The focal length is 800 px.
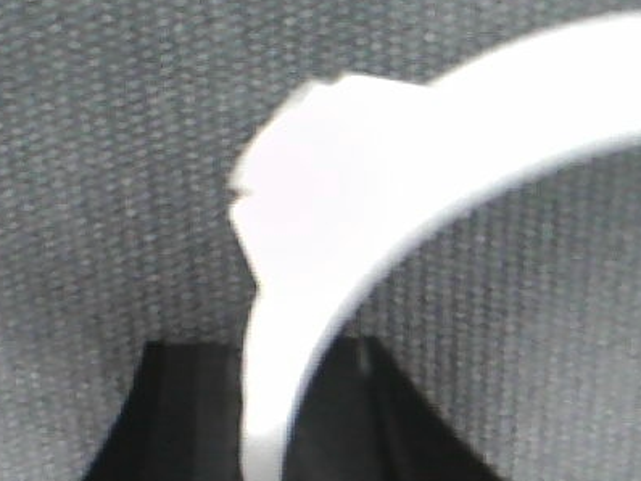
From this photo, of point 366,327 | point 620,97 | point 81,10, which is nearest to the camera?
point 620,97

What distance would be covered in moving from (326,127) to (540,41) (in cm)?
2.8

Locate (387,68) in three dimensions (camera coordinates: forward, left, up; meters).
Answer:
(0.121, -0.010, 0.026)

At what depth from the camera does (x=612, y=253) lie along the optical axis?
0.127 meters

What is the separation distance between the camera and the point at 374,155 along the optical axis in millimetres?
93

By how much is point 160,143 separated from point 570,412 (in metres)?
0.078

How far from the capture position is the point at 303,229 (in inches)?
3.81

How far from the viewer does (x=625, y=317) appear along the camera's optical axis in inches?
5.02

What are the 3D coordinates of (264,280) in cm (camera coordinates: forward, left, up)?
(10.0, 0.7, -0.5)

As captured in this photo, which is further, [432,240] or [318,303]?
[432,240]

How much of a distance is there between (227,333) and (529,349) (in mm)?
49

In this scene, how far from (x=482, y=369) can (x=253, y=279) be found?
0.134ft

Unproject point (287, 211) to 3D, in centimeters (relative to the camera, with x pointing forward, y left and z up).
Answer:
(9.7, 0.4, 0.4)

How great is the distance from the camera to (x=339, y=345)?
104 millimetres

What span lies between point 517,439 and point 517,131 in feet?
0.217

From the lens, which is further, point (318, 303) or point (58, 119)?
point (58, 119)

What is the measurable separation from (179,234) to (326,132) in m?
0.043

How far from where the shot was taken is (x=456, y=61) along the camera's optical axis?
4.70 inches

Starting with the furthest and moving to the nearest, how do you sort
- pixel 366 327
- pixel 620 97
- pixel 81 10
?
pixel 366 327 > pixel 81 10 > pixel 620 97

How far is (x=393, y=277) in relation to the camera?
134 millimetres

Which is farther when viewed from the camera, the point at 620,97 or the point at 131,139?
the point at 131,139

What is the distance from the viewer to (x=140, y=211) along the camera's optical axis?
12.6cm

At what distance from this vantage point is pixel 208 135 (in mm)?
123
